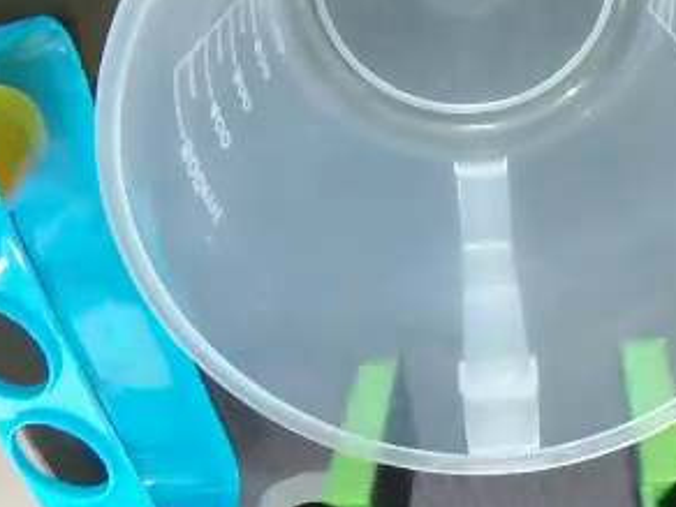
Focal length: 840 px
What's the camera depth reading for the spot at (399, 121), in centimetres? Relative to the camera, the spot at (399, 121) sits at a depth of 21.2 centimeters.
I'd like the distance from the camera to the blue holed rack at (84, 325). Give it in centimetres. The depth of the blue holed rack at (84, 325) is 21.4 centimeters.
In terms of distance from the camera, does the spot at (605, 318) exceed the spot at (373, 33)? No.
